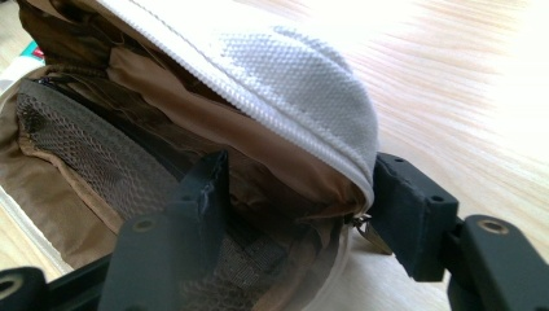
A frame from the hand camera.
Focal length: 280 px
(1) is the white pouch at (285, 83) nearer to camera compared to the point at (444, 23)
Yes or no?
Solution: yes
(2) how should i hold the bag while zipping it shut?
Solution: steady the bag and pull the zipper gently
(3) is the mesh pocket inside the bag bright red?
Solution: no, it's a dark greyish brown
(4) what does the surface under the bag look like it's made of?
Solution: light wood, or something wood-look
